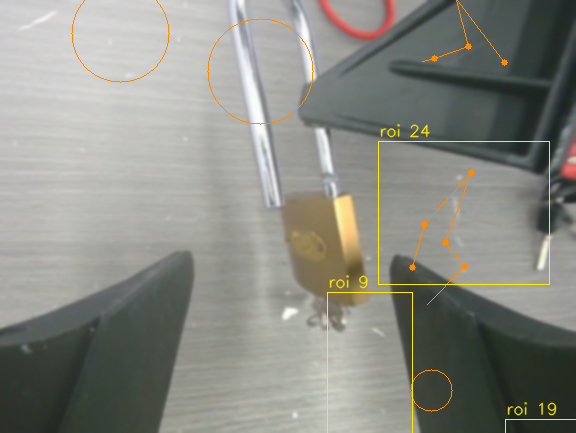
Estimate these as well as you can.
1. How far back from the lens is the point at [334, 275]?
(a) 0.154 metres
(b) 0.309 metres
(a) 0.154 metres
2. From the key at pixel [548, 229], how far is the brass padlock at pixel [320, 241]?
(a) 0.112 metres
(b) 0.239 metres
(b) 0.239 metres
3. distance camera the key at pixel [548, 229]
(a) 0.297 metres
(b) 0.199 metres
(a) 0.297 metres
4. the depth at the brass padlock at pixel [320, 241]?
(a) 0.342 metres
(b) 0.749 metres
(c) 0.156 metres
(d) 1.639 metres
(c) 0.156 metres
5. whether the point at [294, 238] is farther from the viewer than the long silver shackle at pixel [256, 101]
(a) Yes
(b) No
(a) Yes
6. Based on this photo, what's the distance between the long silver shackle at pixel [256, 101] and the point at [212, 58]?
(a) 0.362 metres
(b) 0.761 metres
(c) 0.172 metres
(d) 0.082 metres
(c) 0.172 metres
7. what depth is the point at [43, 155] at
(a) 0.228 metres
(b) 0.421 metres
(a) 0.228 metres
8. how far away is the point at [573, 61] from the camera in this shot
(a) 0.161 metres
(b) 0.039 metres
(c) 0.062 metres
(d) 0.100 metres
(d) 0.100 metres
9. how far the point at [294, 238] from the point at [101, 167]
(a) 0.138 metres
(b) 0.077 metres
(a) 0.138 metres
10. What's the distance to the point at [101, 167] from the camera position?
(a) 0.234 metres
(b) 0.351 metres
(a) 0.234 metres
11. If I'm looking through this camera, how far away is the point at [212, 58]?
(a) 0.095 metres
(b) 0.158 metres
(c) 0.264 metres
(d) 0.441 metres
(c) 0.264 metres
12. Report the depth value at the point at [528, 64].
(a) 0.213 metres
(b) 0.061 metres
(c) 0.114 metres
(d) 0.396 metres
(c) 0.114 metres
